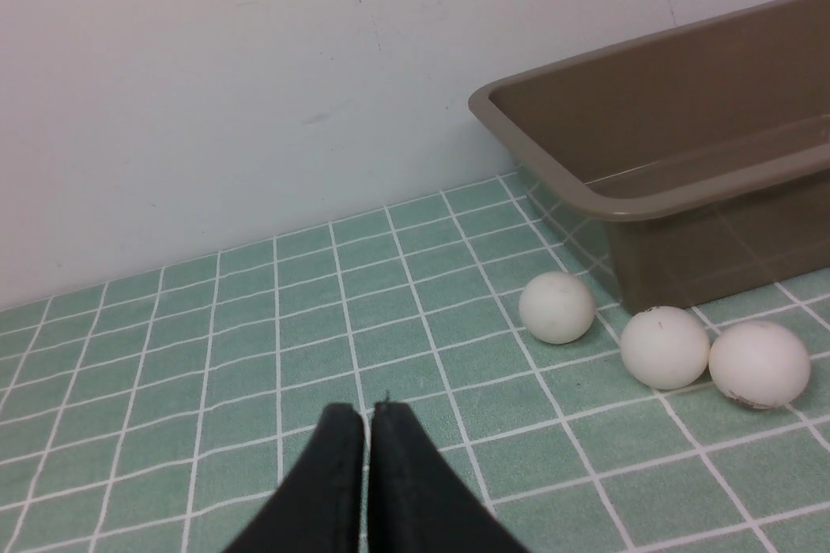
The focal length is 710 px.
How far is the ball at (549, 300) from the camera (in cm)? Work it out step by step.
Actual span ≈ 4.0 cm
Opposite edges: (530, 281), (583, 334)
Apparent span = √((583 - 530)² + (334 - 281)²) = 75 px
Distance from the camera = focal length · actual span / apparent span = 710 · 4.0 / 75 = 37.9 cm
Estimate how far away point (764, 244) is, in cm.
37.2
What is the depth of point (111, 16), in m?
0.504
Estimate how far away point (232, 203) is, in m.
0.587
